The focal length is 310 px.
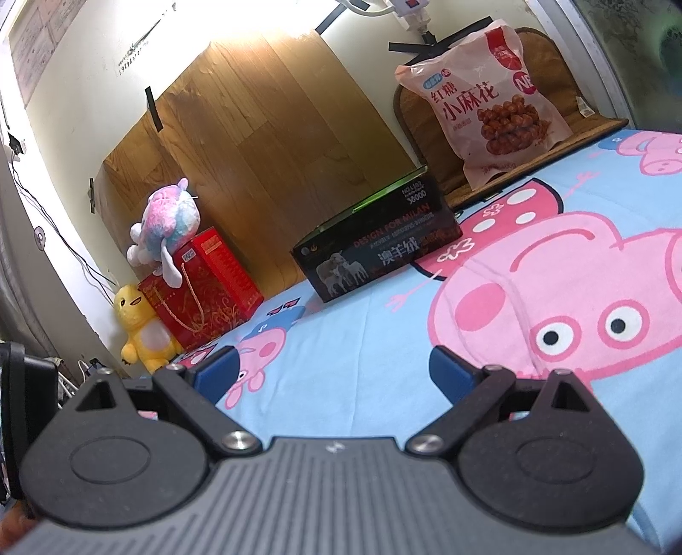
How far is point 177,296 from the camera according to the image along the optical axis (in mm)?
604

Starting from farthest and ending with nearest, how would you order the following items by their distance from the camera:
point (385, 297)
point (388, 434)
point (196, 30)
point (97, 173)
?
point (97, 173), point (196, 30), point (385, 297), point (388, 434)

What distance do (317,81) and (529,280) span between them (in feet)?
1.601

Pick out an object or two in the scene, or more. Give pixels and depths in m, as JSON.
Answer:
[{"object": "black box", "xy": [380, 252], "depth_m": 0.369}, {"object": "snack bag", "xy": [486, 115], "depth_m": 0.387}, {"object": "wooden panel", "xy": [264, 141], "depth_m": 0.562}]

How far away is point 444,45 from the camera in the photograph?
0.438 metres

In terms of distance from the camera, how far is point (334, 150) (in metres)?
0.548

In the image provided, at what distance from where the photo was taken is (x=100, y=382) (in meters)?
0.073

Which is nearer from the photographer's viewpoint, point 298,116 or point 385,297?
point 385,297

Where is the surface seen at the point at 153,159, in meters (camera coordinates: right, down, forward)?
(-0.420, -0.270, 0.625)

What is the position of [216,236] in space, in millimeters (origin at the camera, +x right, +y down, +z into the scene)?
(-245, -81, 637)

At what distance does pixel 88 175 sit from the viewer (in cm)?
67.8

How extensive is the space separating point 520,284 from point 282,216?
0.505m

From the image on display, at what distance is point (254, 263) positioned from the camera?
26.81 inches

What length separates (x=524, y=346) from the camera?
15.4 cm

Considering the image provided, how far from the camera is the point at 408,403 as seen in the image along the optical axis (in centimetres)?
17.8

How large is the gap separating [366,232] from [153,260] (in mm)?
462

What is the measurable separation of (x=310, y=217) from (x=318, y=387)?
424 mm

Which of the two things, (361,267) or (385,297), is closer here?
(385,297)
